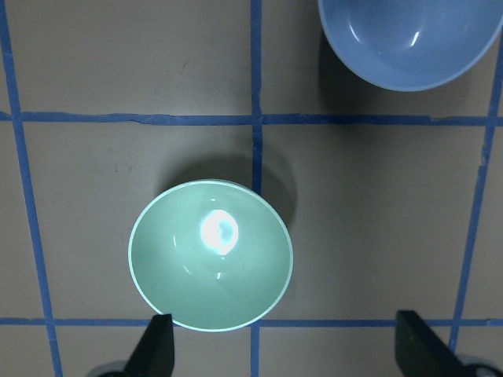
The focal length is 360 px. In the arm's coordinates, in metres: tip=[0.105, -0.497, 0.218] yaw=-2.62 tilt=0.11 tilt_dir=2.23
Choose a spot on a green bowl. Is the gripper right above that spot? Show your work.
Green bowl: at (212, 254)
Where the gripper would land: (265, 209)
Offset right in the picture ≈ -0.056 m
Offset up in the picture ≈ -0.063 m
Picture right, in the arm's axes = (cos(yaw), sin(yaw)) = (cos(-2.62), sin(-2.62)) = (-0.867, -0.498)
Picture up, in the arm's axes = (-sin(yaw), cos(yaw)) = (0.498, -0.867)
Move = offset right · picture right + offset up · picture up = -0.056 · (-0.867, -0.498) + (-0.063) · (0.498, -0.867) = (0.017, 0.083) m
New position = tip + move = (0.105, -0.497) + (0.017, 0.083) = (0.122, -0.414) m
Length of the move = √(0.017² + 0.083²) = 0.085 m
Lined up (within 0.02 m)? 0.085 ≥ 0.02, so no
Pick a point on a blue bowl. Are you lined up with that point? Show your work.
Blue bowl: at (402, 45)
Where the gripper would land: (265, 209)
Offset right in the picture ≈ 0.130 m
Offset up in the picture ≈ 0.144 m
Picture right, in the arm's axes = (cos(yaw), sin(yaw)) = (cos(-2.62), sin(-2.62)) = (-0.867, -0.498)
Picture up, in the arm's axes = (-sin(yaw), cos(yaw)) = (0.498, -0.867)
Move = offset right · picture right + offset up · picture up = 0.130 · (-0.867, -0.498) + 0.144 · (0.498, -0.867) = (-0.041, -0.190) m
New position = tip + move = (0.105, -0.497) + (-0.041, -0.190) = (0.064, -0.687) m
Length of the move = √((-0.041)² + (-0.190)²) = 0.194 m
Lined up (within 0.02 m)? 0.194 ≥ 0.02, so no
